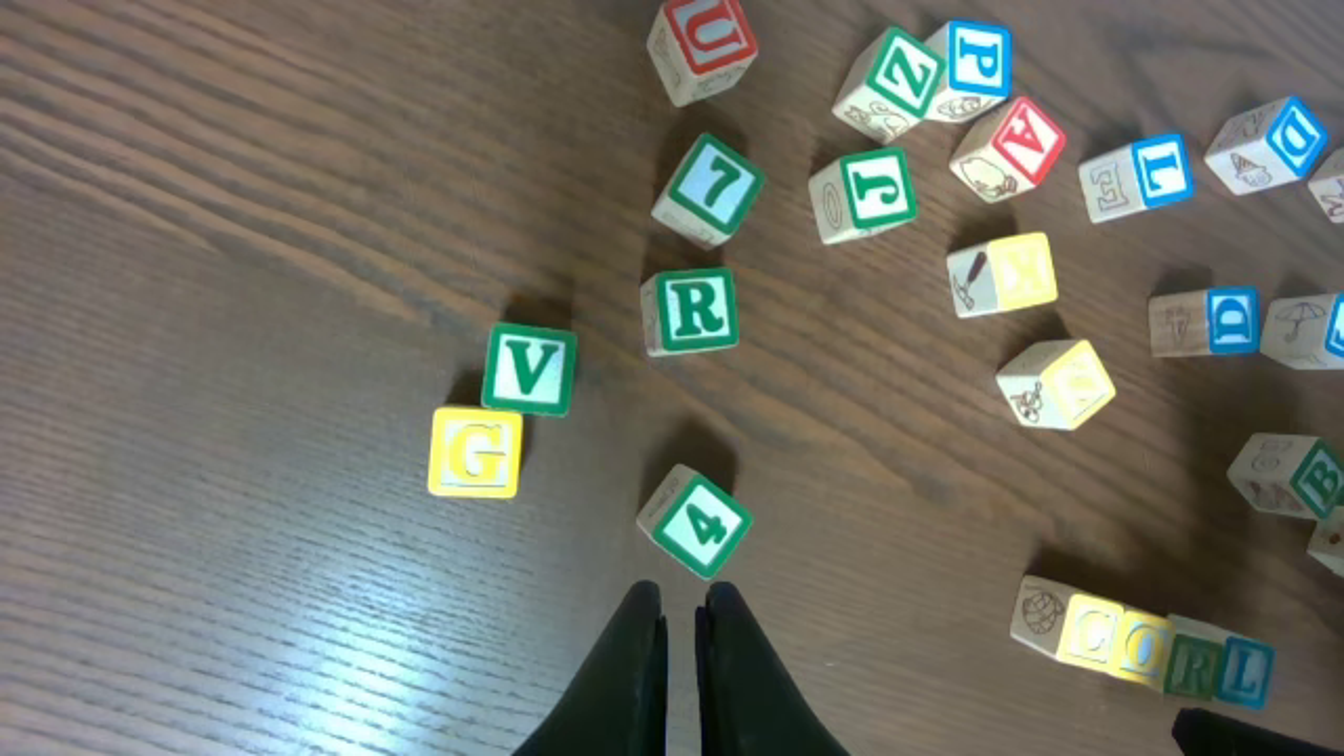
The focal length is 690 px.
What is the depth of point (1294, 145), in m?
0.33
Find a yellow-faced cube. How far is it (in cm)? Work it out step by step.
Location: (477, 433)
Endpoints: (431, 452), (519, 452)
Apparent size = 519 - 431 = 88 px
Actual size: about 3.0 cm
Distance = focal length * actual size / apparent size = 690 * 3.0 / 88 = 23.5 cm
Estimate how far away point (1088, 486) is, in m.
0.33
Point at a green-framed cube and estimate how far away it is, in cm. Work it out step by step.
Location: (534, 353)
Endpoints: (485, 364), (573, 375)
Apparent size = sqrt((573 - 485)^2 + (375 - 364)^2) = 89 px
Actual size: about 3.1 cm
Distance = focal length * actual size / apparent size = 690 * 3.1 / 89 = 24.0 cm
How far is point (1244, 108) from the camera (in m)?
0.36
